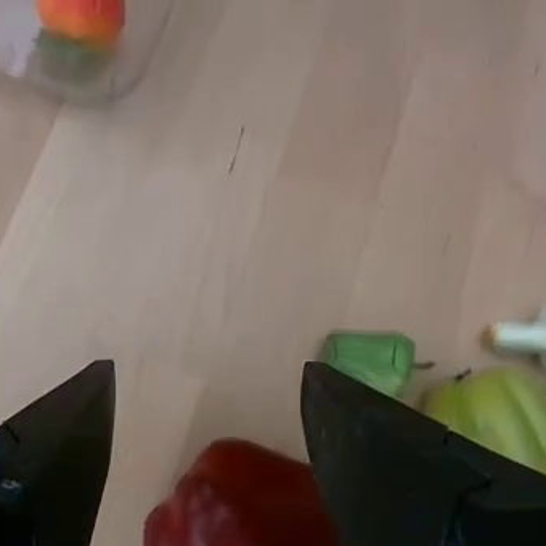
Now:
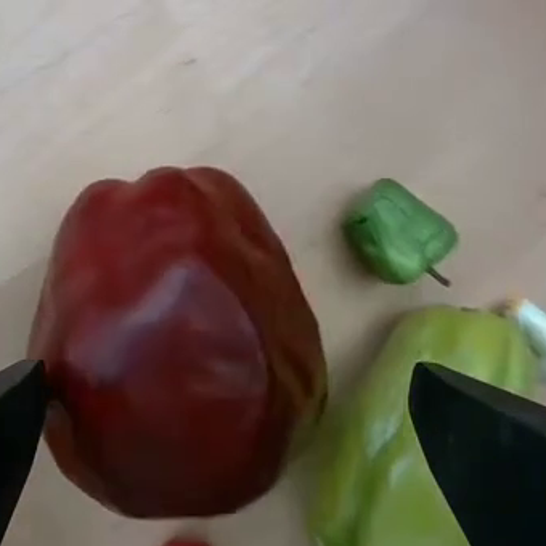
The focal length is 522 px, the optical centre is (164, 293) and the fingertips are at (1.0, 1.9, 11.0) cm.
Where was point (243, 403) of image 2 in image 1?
out of view
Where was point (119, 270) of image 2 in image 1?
out of view
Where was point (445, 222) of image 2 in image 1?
[394, 335]
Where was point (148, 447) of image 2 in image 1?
out of view
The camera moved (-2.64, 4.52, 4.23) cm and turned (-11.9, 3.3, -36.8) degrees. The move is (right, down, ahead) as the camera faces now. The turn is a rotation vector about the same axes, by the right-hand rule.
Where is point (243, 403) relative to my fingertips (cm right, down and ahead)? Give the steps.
In image 1: out of view, so can't triangulate
Depth by eye ≈ 9.8 cm
Right of the camera = (x - centre x) * depth / focal length = (243 - 164) * 9.8 / 522 = 1.5 cm
Down from the camera = (y - centre y) * depth / focal length = (403 - 293) * 9.8 / 522 = 2.1 cm
Offset = (right, down, depth) - fingertips = (1.5, 2.1, 9.8) - (1.0, 1.9, 11.0) = (0.5, 0.2, -1.2) cm
Between the fingers? yes
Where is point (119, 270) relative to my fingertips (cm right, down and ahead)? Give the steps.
In image 1: out of view, so can't triangulate
Depth by eye ≈ 10.5 cm
Right of the camera = (x - centre x) * depth / focal length = (119 - 164) * 10.5 / 522 = -0.9 cm
Down from the camera = (y - centre y) * depth / focal length = (270 - 293) * 10.5 / 522 = -0.5 cm
Offset = (right, down, depth) - fingertips = (-0.9, -0.5, 10.5) - (1.0, 1.9, 11.0) = (-1.9, -2.4, -0.5) cm
Between the fingers? no
